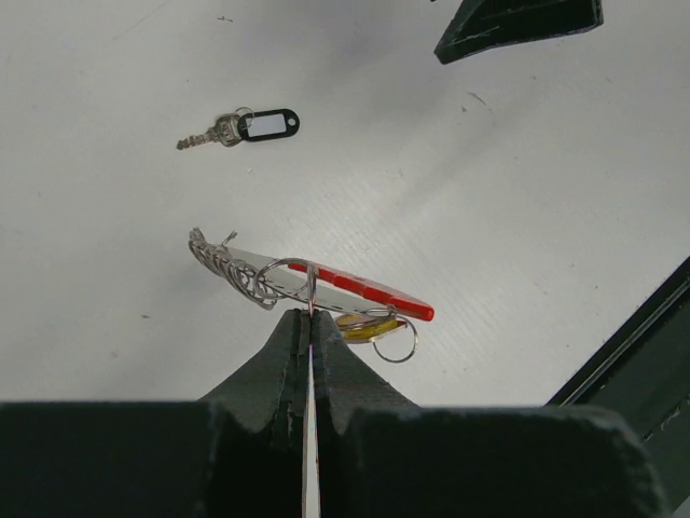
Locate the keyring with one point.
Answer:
[360,289]

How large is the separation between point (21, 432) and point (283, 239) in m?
0.33

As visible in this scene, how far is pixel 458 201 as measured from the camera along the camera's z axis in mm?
395

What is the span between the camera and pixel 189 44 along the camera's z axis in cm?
35.5

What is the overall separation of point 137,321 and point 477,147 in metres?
0.30

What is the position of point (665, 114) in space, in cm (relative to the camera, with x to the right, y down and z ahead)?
(29.1, -13.1, 44.0)

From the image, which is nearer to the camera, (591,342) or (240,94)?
(240,94)

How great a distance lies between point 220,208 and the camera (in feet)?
1.16

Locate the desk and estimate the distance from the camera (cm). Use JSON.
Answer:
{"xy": [15, 270], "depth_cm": 32.1}

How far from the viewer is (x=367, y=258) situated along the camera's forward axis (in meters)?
0.38

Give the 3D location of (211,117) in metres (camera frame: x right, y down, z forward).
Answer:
(-0.103, -0.109, 0.356)

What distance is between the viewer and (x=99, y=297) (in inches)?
13.08

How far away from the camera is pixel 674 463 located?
1.401 feet

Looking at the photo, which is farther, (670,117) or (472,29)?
(670,117)

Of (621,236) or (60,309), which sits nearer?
(60,309)

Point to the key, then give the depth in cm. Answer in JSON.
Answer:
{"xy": [225, 130], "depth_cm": 35.7}

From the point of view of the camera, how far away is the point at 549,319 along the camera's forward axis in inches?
16.03

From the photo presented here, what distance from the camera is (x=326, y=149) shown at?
0.37 m

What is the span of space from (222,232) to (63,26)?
7.63 inches

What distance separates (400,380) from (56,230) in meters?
0.28
